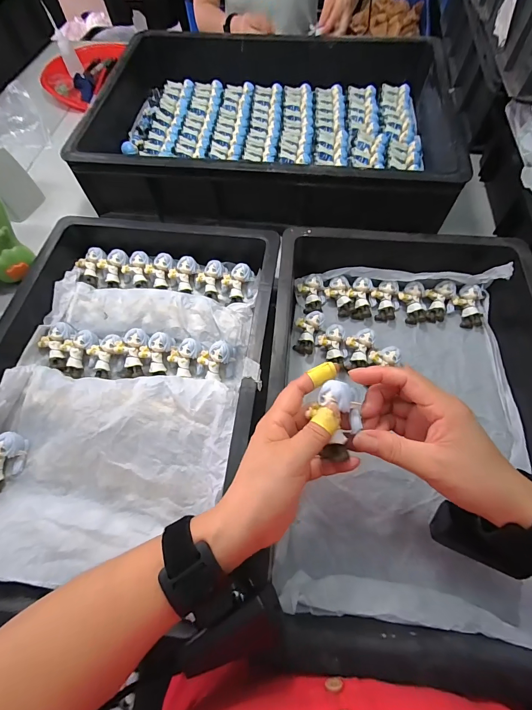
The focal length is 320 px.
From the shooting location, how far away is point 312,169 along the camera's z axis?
0.445 m

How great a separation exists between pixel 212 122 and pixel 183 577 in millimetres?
712

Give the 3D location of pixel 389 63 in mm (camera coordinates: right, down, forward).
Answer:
(239, -566, 628)

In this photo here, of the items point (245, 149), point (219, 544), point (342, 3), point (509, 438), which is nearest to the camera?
point (219, 544)

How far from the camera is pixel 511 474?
22.5 cm

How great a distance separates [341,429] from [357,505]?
138 millimetres

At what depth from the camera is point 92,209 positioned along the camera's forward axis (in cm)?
56.2

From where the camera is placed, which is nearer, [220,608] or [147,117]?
[220,608]

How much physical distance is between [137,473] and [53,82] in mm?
923

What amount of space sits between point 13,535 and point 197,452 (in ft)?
0.605

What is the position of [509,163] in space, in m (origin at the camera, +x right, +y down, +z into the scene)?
(0.391, -0.307, 0.520)

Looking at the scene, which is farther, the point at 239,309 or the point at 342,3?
the point at 342,3

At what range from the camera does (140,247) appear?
0.463m

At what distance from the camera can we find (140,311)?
0.417m

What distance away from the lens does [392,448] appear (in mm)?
239

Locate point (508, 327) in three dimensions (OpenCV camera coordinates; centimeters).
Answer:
(31.6, -3.5, 42.1)

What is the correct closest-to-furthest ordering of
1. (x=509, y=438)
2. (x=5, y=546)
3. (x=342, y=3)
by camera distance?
(x=5, y=546), (x=509, y=438), (x=342, y=3)

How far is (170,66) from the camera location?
0.649 meters

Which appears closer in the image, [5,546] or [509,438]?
[5,546]

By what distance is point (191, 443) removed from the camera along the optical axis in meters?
0.341

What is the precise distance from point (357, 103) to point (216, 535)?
2.499 ft

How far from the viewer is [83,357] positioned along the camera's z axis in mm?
406

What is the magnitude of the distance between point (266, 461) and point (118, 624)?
0.425 feet
